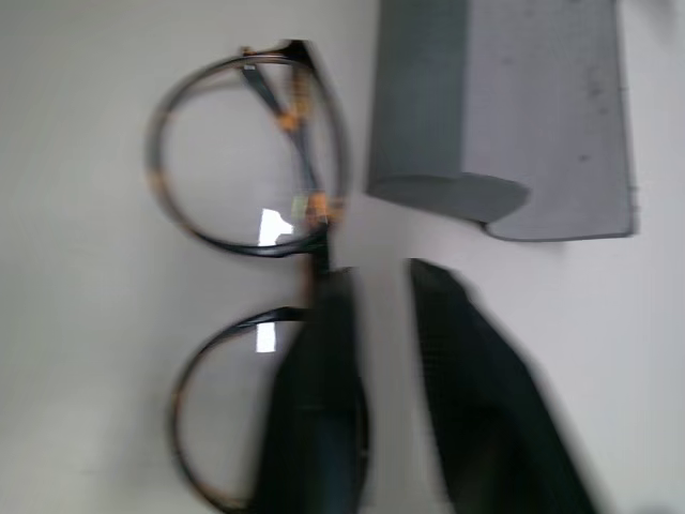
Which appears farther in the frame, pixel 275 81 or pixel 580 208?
pixel 580 208

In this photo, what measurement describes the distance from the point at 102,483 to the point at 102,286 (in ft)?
0.14

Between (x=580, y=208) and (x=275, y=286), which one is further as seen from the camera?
(x=580, y=208)

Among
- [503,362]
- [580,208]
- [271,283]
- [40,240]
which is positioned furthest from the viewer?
[580,208]

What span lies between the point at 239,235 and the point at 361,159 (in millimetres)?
51

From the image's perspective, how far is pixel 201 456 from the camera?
0.10 meters

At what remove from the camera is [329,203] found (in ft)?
0.43

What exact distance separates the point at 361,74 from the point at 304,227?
6.0 cm

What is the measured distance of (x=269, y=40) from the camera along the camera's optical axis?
0.12 meters

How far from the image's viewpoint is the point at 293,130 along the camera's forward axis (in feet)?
0.42

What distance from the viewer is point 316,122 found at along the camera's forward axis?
0.13 metres

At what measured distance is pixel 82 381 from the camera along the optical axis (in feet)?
0.30

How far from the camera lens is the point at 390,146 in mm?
129

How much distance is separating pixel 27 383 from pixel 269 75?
0.322 ft

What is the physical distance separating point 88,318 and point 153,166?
1.52 inches

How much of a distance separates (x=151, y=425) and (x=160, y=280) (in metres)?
0.03

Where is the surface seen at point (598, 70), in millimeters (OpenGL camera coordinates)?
(112, 80, -180)

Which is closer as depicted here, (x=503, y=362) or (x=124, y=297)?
(x=503, y=362)

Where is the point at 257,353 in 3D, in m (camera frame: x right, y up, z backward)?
(-0.021, -0.026, -0.111)

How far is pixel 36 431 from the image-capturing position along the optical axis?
8.5 cm

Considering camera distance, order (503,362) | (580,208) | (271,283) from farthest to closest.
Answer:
(580,208) → (271,283) → (503,362)

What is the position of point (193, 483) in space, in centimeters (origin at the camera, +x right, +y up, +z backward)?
(-3.4, -5.4, -9.9)

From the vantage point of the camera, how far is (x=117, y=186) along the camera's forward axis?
0.10 meters
